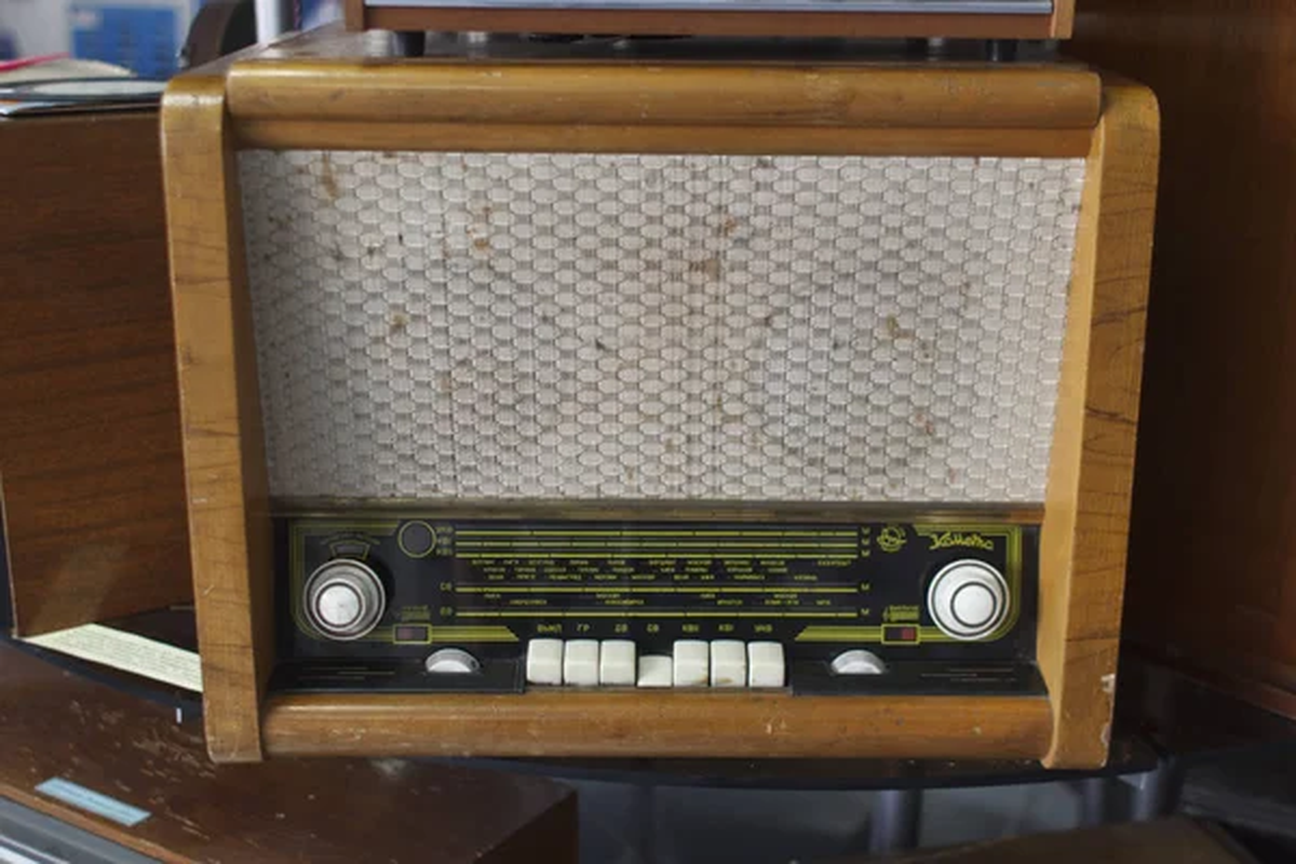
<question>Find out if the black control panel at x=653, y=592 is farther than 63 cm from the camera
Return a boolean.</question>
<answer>True</answer>
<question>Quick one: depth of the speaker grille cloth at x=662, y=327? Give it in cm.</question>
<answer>117.6</answer>
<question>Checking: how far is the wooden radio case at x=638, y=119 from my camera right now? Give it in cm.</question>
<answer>113.6</answer>
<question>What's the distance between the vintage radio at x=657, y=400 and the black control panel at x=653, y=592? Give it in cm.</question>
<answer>11.2</answer>
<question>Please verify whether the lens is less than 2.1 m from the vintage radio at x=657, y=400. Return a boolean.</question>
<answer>True</answer>
